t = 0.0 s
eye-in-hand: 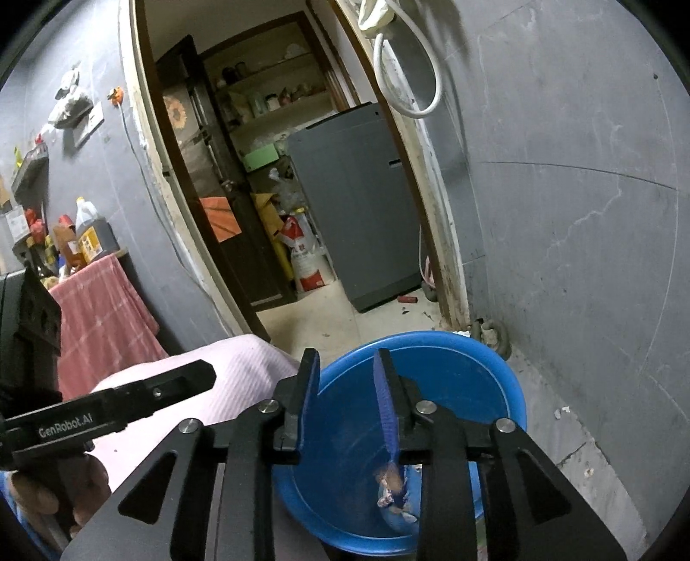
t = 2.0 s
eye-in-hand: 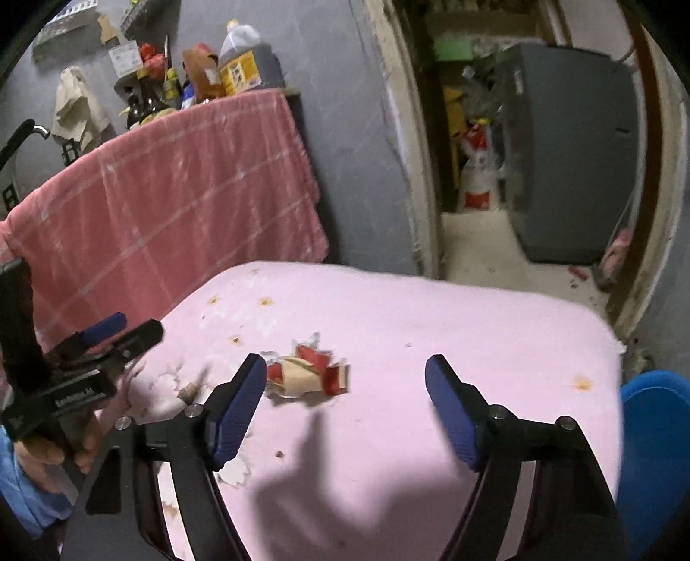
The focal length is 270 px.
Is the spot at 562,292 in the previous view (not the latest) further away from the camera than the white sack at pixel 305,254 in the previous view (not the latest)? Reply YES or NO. NO
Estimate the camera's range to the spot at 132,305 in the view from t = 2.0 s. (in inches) 10.5 inches from the camera.
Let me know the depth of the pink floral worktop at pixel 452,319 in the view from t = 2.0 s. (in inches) 7.4 inches, roughly.
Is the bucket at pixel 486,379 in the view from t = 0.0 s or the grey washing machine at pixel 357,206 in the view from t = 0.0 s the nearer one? The bucket is closer.
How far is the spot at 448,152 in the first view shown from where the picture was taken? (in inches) Its depth is about 24.7 inches.
